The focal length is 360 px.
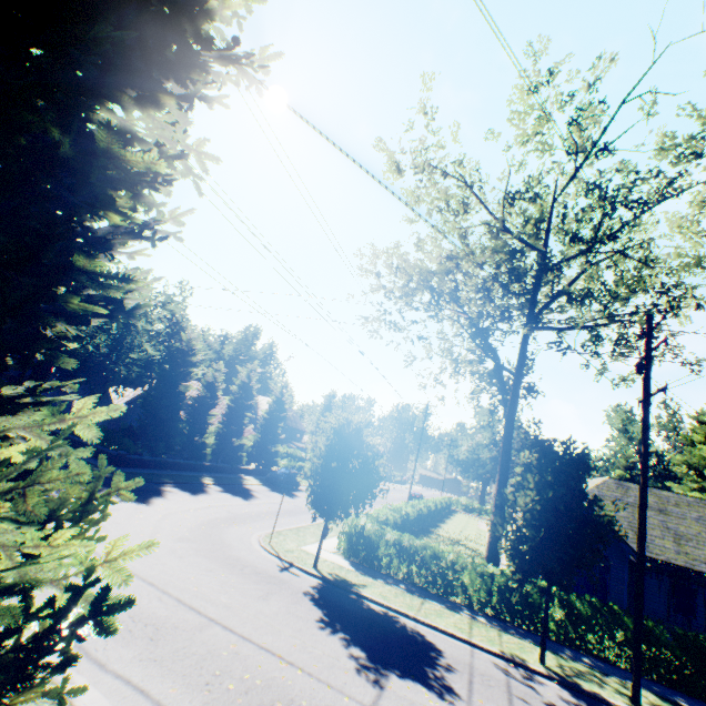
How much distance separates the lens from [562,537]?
11205 mm

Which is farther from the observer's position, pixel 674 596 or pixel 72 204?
pixel 674 596

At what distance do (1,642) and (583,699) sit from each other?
13.5 m

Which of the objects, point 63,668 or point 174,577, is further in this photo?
point 174,577

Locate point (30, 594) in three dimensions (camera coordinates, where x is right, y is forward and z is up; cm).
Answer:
(-235, 260, -177)

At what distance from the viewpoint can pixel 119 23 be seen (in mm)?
3253

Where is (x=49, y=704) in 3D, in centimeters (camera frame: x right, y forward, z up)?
(-442, 518, -513)

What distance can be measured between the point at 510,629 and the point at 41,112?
17.6 meters

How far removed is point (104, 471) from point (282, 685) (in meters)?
6.28

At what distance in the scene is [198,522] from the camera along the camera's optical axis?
628 inches

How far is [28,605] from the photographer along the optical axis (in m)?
2.56

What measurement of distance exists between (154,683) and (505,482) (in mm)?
16193

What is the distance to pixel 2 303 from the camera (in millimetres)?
2205

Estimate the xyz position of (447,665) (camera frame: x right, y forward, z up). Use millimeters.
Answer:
(2540, 9481, -8369)

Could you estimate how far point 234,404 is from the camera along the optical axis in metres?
34.3

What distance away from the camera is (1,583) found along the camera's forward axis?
2.60 meters

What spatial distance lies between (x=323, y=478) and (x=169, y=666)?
8.25 metres

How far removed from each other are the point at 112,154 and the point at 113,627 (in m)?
3.57

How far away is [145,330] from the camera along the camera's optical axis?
97.6 ft

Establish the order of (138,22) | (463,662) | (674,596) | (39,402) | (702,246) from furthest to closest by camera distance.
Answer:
(674,596), (702,246), (463,662), (138,22), (39,402)

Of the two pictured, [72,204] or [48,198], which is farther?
[48,198]

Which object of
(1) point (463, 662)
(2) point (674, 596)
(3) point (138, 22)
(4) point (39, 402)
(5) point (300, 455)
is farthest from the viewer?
(5) point (300, 455)

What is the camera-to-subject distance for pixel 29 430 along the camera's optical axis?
2922 mm
